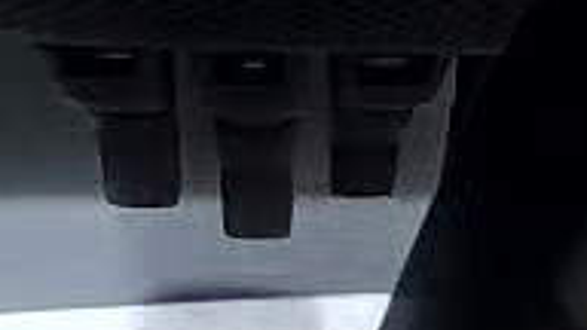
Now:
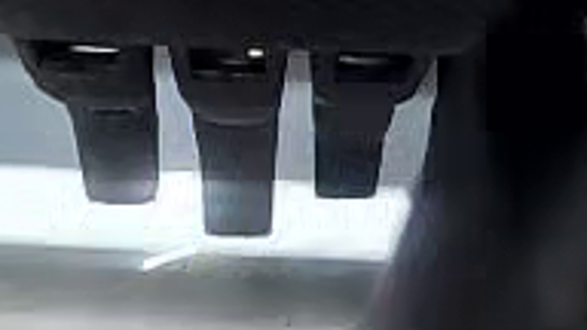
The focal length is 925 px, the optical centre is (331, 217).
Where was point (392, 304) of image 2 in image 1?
on the gripper
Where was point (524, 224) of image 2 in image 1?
on the gripper
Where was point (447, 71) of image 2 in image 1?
on the gripper
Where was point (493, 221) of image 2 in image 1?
on the gripper
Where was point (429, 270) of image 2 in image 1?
on the gripper
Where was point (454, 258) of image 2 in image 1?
on the gripper
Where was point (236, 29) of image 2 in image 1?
on the gripper
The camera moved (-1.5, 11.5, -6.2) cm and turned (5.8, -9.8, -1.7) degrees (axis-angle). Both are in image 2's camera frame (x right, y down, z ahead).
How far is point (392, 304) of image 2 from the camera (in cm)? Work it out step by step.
In image 1: it moves with the camera, so can't triangulate
Depth by eye ≈ 7.9 cm
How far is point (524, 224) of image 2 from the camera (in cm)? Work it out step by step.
In image 1: it moves with the camera, so can't triangulate
Depth by eye ≈ 6.5 cm
